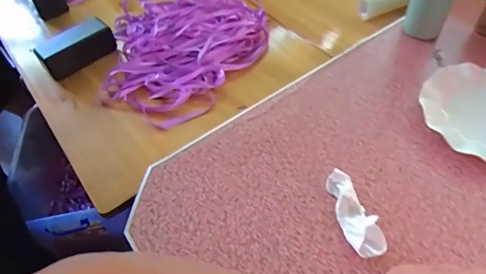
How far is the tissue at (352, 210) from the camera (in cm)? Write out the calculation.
Endpoints: (334, 169), (375, 257)
True size ~ 11.9 cm
Size in the image = sqrt((375 - 334)**2 + (257 - 169)**2) = 97 px
Focal length ~ 370 px
Depth = focal length * true size / size in the image = 370 * 11.9 / 97 = 45.4 cm
